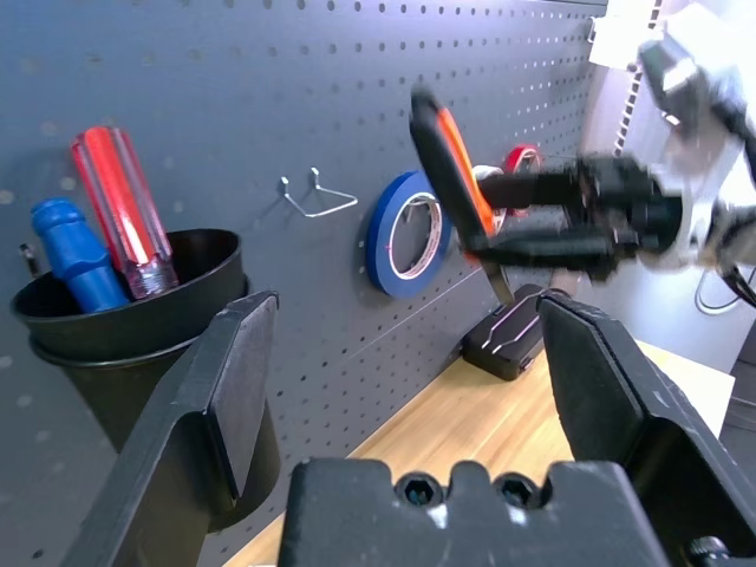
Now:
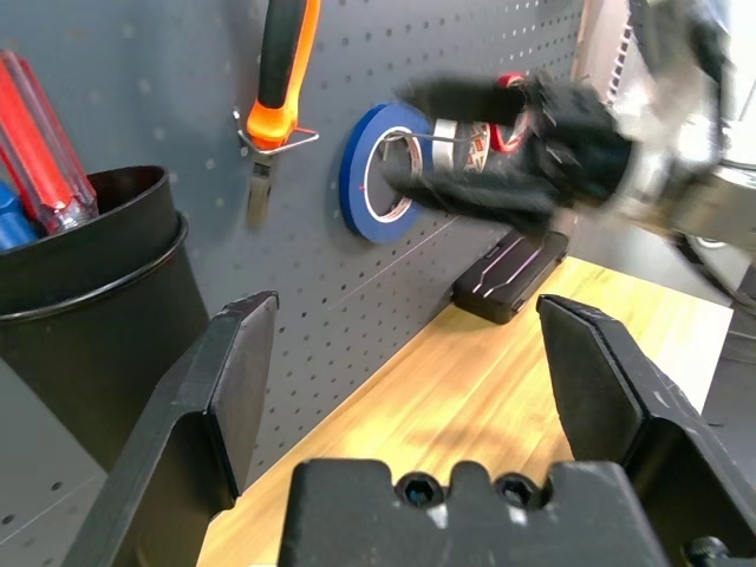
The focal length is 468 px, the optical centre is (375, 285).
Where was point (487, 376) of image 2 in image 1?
[494, 431]
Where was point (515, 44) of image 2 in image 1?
[528, 119]
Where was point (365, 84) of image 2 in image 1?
[396, 154]
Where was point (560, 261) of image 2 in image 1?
hidden
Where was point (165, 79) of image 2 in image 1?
[229, 149]
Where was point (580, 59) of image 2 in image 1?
[585, 133]
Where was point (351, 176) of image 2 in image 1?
[378, 236]
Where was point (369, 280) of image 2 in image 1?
[385, 333]
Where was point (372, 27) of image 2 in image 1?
[405, 105]
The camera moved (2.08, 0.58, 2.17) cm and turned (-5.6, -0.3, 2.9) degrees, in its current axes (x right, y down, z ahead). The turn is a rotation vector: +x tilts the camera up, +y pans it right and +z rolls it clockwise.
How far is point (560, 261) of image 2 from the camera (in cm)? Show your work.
Match in image 1: hidden, so can't triangulate
Depth by eye ≈ 65.5 cm
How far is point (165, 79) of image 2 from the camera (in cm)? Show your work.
Match in image 1: (229, 149)
Lens distortion: small
Corrected for the turn = (229, 149) rotated by (5.6, 0.3, -2.9) degrees = (219, 106)
Shift in x = 219 − 165 = 54 px
Pixels from centre = 219 − 375 = -156 px
Depth = (focal length × move right − pixels from centre × move ahead) / shift = (468 × 2.08 − (-156) × 2.17) / 54 = (973.44 − (-338.52)) / 54 = 1311.96 / 54 = 24.3 cm
